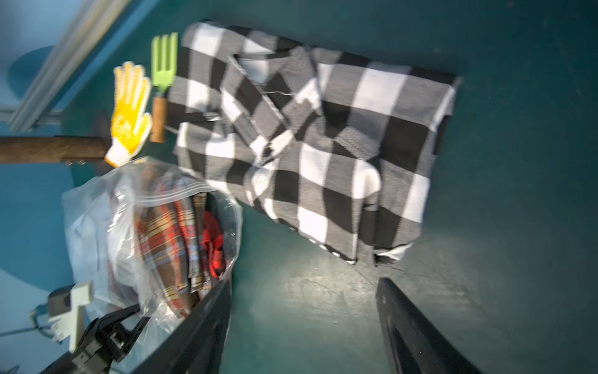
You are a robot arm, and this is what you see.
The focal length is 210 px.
The axial distance from the jaws to the black-and-white checked shirt at pixel 323,145 is 15 cm.
To point straight at the black-and-white checked shirt at pixel 323,145, the robot's hand shifts in its camera picture up.
